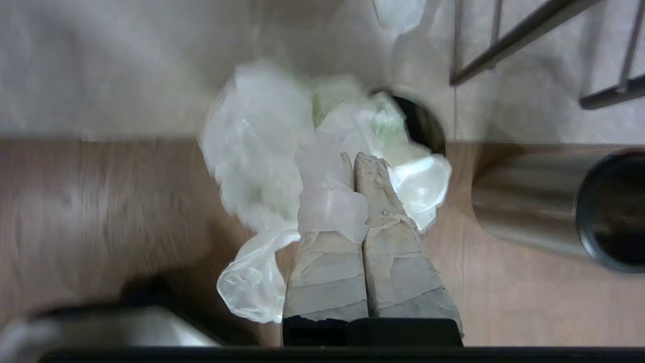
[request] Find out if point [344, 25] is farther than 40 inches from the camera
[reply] no
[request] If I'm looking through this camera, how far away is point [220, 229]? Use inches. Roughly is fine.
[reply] 31
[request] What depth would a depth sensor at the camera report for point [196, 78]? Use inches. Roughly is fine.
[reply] 31
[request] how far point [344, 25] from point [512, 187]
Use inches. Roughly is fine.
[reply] 22
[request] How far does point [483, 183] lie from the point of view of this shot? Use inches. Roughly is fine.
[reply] 32
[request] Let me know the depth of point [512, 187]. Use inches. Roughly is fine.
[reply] 28
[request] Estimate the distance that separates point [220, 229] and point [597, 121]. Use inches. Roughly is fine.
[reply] 41
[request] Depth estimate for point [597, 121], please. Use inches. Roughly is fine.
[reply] 34
